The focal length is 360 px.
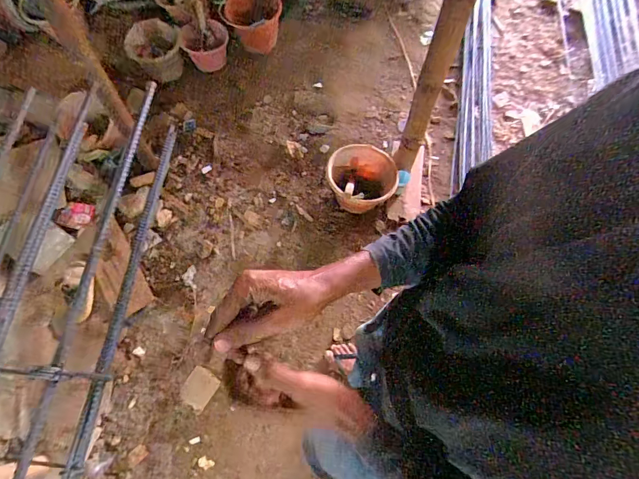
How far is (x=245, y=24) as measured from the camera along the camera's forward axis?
168.0cm

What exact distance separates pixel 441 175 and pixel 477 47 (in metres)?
0.667

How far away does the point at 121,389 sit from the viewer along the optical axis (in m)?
1.329

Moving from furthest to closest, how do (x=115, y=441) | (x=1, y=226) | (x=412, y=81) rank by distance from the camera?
(x=412, y=81)
(x=1, y=226)
(x=115, y=441)

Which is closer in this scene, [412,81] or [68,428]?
[68,428]

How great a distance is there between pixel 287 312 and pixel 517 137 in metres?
1.728

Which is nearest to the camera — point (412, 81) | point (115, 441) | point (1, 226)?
point (115, 441)

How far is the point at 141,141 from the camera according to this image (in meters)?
1.555

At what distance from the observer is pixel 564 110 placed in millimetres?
1748

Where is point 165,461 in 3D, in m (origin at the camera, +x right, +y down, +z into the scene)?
(-0.528, 0.760, 1.247)

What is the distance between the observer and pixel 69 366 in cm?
136.5

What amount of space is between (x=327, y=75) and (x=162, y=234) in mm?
1041

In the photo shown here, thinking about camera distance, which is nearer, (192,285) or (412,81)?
(192,285)

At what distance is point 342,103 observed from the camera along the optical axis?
1.670 m

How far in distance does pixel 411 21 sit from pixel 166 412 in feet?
6.534

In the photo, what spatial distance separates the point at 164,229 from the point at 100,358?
55.7 cm

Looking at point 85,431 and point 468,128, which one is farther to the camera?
point 468,128

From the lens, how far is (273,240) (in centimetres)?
149.8

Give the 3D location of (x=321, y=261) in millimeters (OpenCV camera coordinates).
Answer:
(6, 92, 1520)

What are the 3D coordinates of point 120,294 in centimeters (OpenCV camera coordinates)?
(-79.7, 22.2, 145.9)

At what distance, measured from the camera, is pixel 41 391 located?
53.68 inches

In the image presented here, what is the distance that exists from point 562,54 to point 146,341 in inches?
92.04

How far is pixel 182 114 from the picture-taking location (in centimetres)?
173.3
